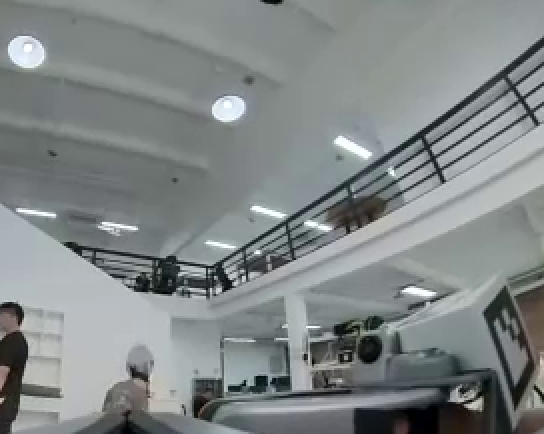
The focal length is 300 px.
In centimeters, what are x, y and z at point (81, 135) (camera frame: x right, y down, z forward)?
(-367.9, -186.9, 532.1)

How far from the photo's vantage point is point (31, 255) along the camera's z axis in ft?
10.719

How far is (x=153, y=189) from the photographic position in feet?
23.529

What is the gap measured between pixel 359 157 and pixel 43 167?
7.378 meters

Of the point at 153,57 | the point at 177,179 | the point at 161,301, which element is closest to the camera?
the point at 153,57

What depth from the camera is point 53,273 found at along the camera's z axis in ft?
11.104

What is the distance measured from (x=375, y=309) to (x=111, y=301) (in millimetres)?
5662

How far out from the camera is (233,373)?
7.068 m

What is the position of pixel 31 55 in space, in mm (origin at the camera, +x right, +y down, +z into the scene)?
(-2935, -2448, 3069)

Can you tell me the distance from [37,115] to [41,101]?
0.361 metres

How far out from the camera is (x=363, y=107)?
6.526m

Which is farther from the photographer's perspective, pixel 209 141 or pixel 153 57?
pixel 209 141

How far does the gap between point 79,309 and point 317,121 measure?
18.964ft

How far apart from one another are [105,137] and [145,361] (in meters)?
4.584

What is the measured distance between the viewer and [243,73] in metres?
5.555

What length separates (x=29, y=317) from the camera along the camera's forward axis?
2830 millimetres

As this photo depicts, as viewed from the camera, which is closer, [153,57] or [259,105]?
[153,57]

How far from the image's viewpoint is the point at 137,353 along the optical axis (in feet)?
12.156

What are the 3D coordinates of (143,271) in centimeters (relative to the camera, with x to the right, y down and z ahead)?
(-283.4, 119.3, 633.9)

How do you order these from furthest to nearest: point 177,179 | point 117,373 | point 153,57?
point 177,179
point 153,57
point 117,373

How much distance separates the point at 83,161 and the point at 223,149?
315.9 centimetres

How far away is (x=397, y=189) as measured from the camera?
5.260m
